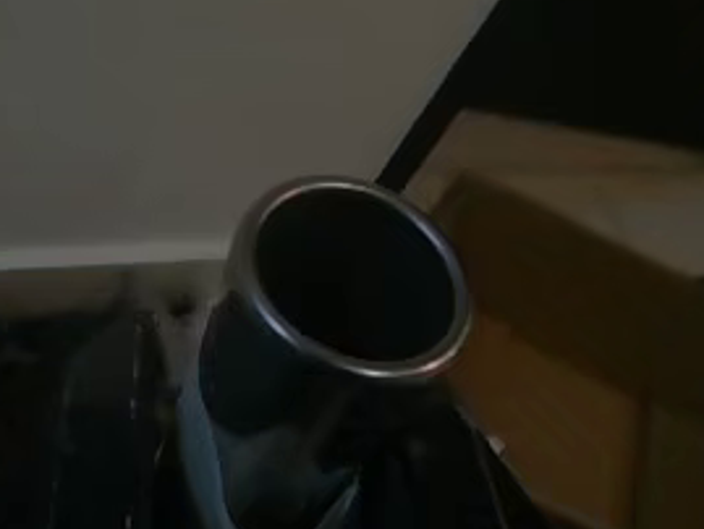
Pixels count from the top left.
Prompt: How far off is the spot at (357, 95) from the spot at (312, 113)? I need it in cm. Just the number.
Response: 2.4

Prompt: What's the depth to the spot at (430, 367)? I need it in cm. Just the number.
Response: 7.4

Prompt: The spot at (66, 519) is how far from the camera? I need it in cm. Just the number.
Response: 6.8

